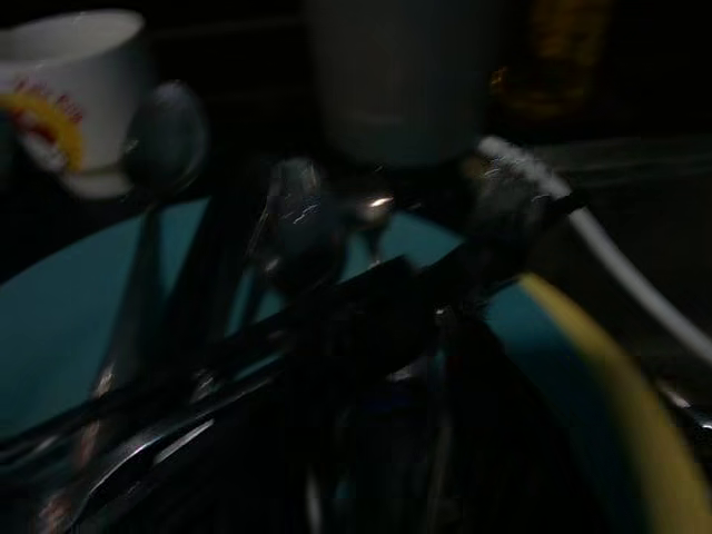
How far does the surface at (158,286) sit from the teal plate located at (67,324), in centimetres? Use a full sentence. The straight-line distance between the teal plate located at (67,324) and the surface at (158,286) is 3.3 centimetres.
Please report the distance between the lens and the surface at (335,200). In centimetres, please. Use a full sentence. The camera sees the surface at (335,200) at a depth of 19.0 centimetres.
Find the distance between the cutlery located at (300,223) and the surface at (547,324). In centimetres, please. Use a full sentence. The direct distance between the cutlery located at (300,223) and the surface at (547,324) works out to 9.5 centimetres.
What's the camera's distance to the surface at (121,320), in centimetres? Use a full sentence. The surface at (121,320) lies at roughly 15.9 centimetres from the camera.
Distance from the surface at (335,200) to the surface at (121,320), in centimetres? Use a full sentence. The surface at (335,200) lies at a distance from the surface at (121,320) of about 9.3 centimetres.
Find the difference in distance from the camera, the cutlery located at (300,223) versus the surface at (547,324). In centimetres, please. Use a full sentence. Taking the surface at (547,324) as the reference, the cutlery located at (300,223) is farther away by 3.3 centimetres.
